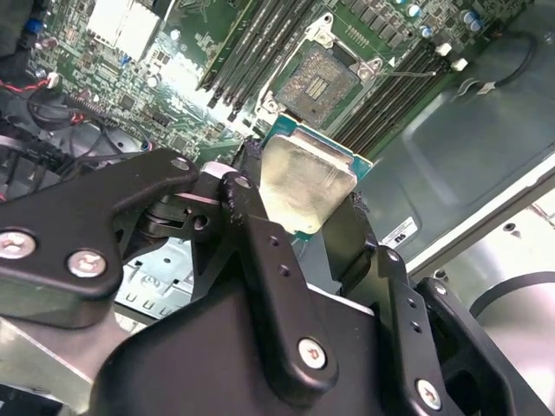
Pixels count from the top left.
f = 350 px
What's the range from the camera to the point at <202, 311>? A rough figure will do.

7 centimeters

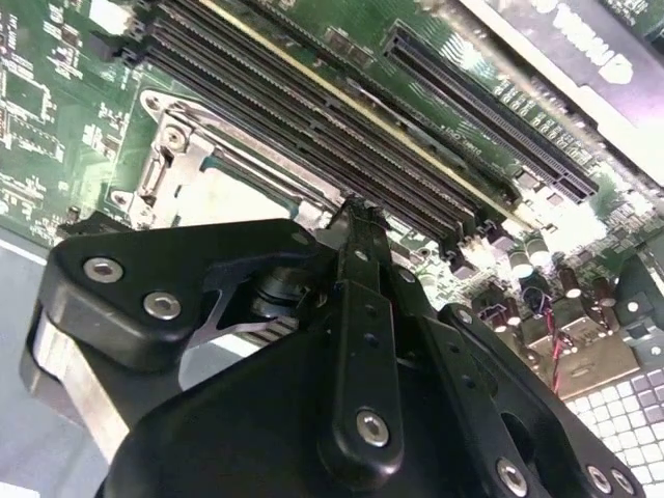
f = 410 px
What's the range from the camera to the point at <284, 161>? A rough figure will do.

16 centimeters

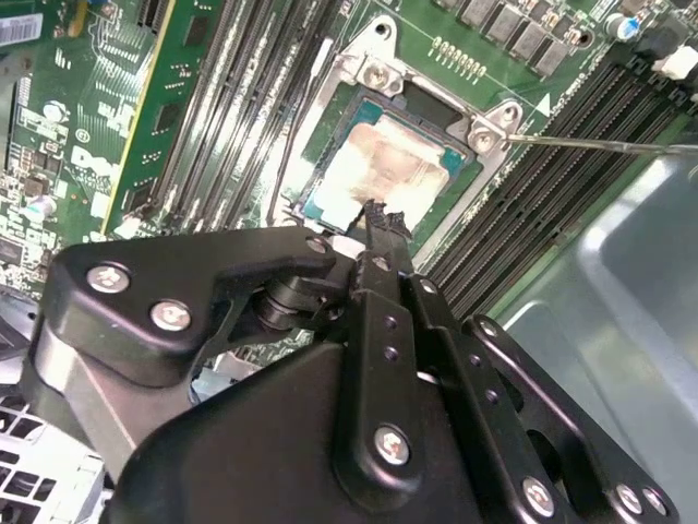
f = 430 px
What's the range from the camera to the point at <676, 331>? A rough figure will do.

14 centimeters

